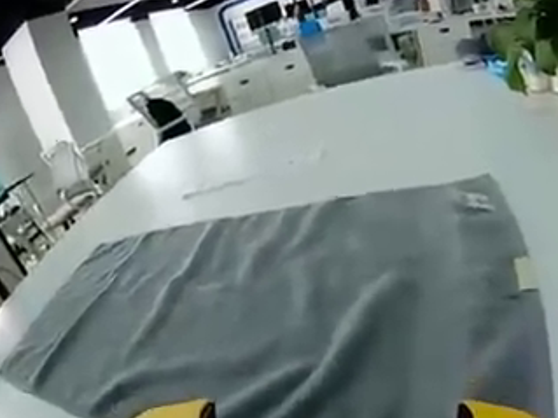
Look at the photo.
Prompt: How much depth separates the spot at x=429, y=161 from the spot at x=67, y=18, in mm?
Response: 3688mm.

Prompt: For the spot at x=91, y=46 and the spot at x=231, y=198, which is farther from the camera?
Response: It would be the spot at x=91, y=46.

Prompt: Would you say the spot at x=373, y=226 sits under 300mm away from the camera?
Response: No

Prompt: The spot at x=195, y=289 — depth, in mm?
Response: Somewhere near 416mm.

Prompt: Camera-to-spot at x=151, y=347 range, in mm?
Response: The spot at x=151, y=347 sits about 354mm away.

